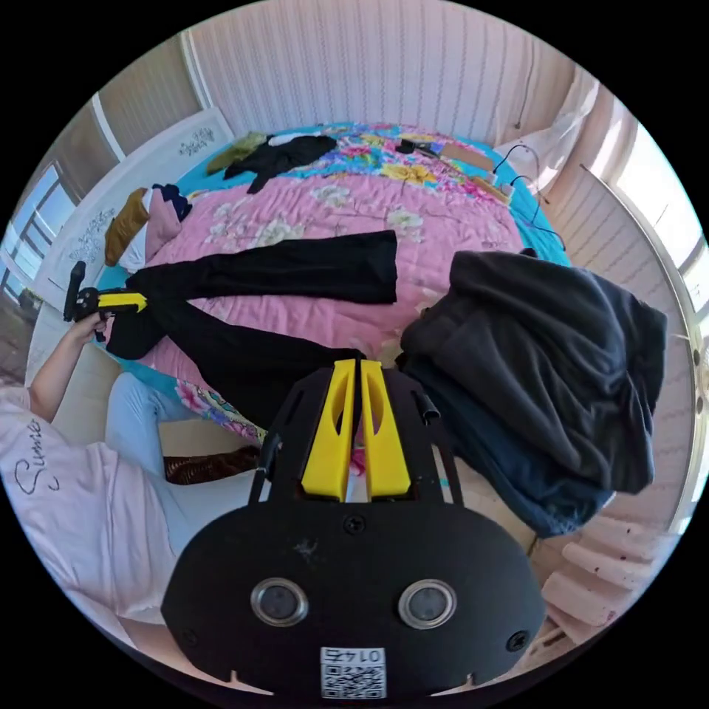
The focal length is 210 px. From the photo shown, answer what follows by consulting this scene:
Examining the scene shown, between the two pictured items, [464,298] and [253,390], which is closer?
[464,298]

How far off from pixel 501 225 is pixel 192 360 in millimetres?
986

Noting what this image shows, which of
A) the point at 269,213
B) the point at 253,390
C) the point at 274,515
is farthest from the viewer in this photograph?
the point at 269,213

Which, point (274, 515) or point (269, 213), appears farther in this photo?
point (269, 213)

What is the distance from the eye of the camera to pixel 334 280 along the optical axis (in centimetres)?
42.2

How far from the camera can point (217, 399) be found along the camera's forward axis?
0.403m

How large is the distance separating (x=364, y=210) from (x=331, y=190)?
174 millimetres

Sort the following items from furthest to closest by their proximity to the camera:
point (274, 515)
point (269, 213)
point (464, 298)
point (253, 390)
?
point (269, 213)
point (253, 390)
point (464, 298)
point (274, 515)

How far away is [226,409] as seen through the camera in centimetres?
40.6

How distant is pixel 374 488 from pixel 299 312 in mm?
405

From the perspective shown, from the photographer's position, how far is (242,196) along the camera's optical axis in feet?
1.969

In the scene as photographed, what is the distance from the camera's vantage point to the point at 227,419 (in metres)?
0.427

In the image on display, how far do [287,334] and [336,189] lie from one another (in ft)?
1.791

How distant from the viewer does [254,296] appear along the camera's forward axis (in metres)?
0.441

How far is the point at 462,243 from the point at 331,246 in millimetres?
352

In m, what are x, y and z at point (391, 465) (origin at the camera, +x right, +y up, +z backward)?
(0.013, -0.035, -0.064)

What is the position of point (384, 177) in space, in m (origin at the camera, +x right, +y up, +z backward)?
(0.112, 0.681, -0.577)

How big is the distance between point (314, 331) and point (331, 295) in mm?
85

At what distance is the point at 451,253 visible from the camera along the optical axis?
1.482 feet

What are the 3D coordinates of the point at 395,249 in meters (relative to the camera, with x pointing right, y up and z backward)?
(0.098, 0.265, -0.441)

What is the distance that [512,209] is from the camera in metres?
0.523

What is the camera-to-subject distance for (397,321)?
39.8cm

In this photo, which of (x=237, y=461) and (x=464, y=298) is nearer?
(x=464, y=298)
